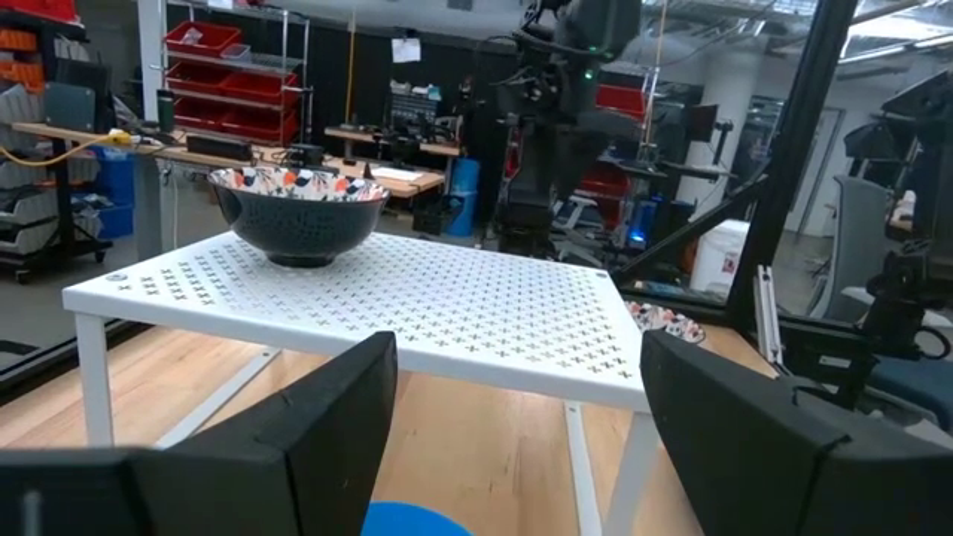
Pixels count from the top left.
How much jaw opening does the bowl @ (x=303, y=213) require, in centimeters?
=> I'd say 9.7 centimeters.
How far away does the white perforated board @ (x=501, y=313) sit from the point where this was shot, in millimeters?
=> I'd say 300 millimeters.
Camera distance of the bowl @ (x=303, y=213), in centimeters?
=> Close to 29.1 centimeters.
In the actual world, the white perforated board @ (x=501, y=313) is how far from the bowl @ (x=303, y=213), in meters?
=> 0.135 meters
